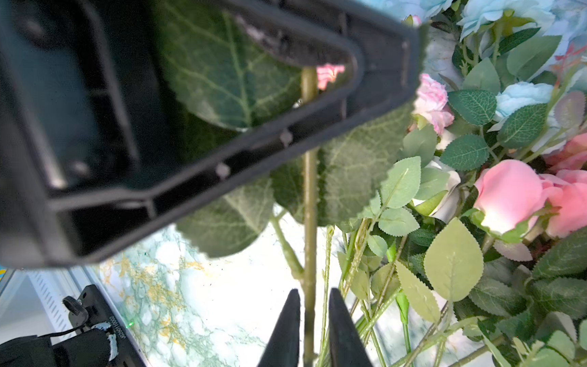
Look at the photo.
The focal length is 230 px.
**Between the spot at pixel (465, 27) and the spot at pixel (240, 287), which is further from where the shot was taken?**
The spot at pixel (240, 287)

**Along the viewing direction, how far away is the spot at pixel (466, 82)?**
9.0 in

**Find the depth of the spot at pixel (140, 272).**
15.8 in

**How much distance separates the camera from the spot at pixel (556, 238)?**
6.8 in

